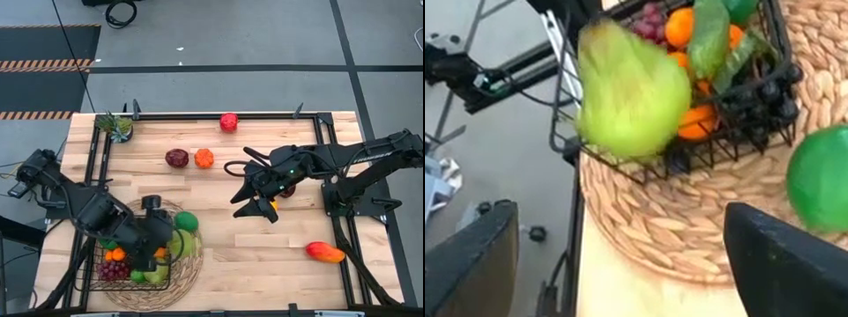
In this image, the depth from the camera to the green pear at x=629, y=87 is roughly twenty-seven centimetres.
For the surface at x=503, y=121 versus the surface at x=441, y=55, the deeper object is the surface at x=503, y=121.
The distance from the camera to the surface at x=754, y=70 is thirty-eight centimetres.
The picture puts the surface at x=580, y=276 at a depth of fifty centimetres.
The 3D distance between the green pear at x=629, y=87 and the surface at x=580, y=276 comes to thirty centimetres.
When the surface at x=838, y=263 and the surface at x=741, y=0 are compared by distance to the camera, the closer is the surface at x=838, y=263.
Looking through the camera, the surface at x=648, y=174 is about fifty centimetres away.
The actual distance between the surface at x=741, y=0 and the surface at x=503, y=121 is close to two hundred three centimetres.
